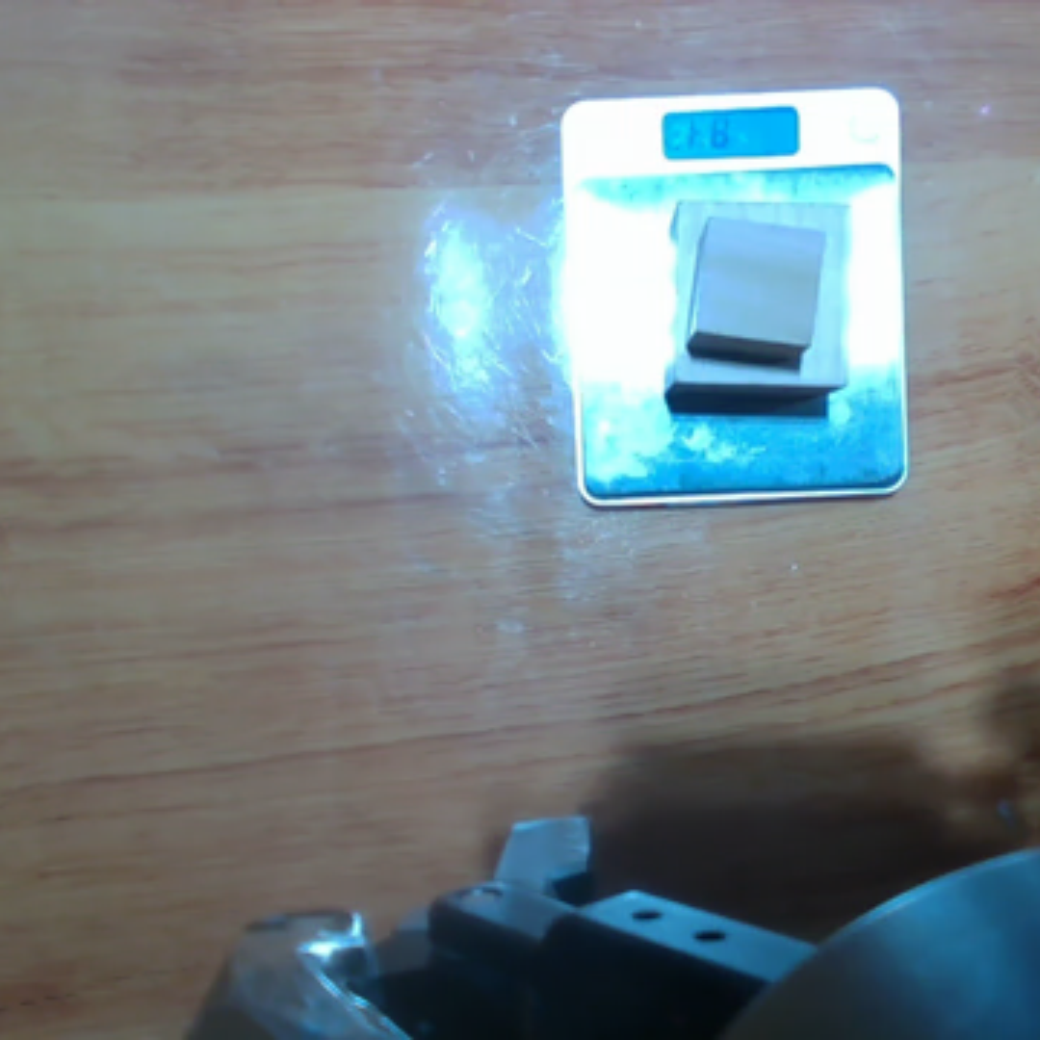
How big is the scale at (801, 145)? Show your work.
True size ≈ 12.7 cm
Edge pixels: (726, 95), (735, 500)
Size in pixels = √((735 - 726)² + (500 - 95)²) = 405 px
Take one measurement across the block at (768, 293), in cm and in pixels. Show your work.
True size ≈ 3.1 cm
Edge pixels: (694, 284), (814, 300)
Size in pixels = √((814 - 694)² + (300 - 284)²) = 121 px
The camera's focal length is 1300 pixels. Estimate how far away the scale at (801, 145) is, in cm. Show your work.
Distance from the camera = focal length × true size / size in pixels = 1300 × 12.7 / 405 = 40.8 cm
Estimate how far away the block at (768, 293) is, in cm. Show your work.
Distance from the camera = focal length × true size / size in pixels = 1300 × 3.1 / 121 = 33.3 cm
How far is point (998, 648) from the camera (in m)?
0.426
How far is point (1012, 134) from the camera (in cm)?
42.2
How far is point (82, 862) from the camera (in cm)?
42.7
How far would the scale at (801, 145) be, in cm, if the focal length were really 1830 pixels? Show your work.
Distance from the camera = focal length × true size / size in pixels = 1830 × 12.7 / 405 = 57.4 cm
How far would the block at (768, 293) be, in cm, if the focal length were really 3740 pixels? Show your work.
Distance from the camera = focal length × true size / size in pixels = 3740 × 3.1 / 121 = 95.8 cm
